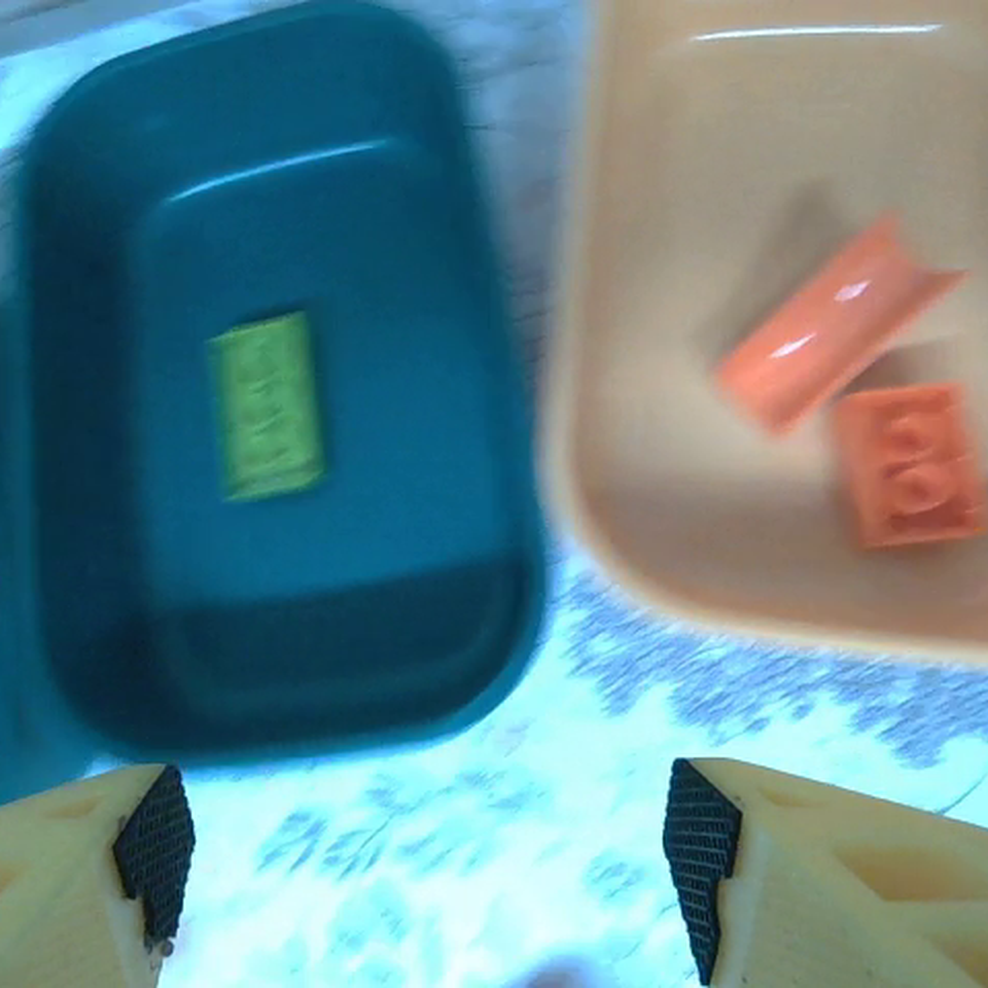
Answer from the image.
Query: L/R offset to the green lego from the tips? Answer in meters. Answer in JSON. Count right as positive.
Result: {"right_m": -0.057}
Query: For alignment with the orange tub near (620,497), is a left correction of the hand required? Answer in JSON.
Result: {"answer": false}
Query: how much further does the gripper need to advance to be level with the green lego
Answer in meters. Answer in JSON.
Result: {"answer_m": 0.214}
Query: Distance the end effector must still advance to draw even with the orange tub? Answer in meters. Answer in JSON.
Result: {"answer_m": 0.181}
